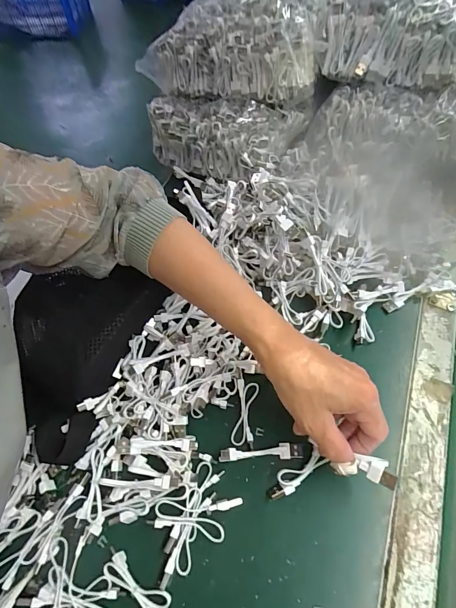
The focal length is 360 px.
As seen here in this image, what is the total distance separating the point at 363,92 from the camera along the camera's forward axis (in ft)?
1.618

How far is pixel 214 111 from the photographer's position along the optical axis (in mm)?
496

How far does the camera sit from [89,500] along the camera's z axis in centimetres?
32.0

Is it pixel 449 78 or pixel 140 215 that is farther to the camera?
pixel 449 78

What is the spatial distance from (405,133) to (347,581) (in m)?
0.524

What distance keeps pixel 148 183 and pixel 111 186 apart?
0.033 m

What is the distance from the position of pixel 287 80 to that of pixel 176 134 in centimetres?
16.5

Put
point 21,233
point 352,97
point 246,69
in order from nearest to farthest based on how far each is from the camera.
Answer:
point 21,233 < point 246,69 < point 352,97

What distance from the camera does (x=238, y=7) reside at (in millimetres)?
462

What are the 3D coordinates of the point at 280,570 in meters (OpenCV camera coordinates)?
(0.044, 0.223, 0.297)

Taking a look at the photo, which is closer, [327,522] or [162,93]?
[327,522]

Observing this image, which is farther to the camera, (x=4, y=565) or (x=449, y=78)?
(x=449, y=78)

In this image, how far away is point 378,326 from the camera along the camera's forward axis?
407 mm

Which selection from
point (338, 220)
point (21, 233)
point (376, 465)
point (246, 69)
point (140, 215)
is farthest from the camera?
point (246, 69)

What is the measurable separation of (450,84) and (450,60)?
0.099ft

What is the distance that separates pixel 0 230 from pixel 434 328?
43.4cm

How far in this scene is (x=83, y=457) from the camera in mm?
344

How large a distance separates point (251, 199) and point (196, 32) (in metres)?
0.240

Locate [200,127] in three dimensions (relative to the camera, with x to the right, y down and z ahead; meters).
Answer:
(-0.038, -0.245, 0.492)

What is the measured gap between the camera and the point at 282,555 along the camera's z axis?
0.302m

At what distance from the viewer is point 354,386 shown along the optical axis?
10.76 inches

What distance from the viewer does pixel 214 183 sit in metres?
0.533

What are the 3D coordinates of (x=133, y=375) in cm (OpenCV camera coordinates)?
(-9.8, 7.4, 36.5)
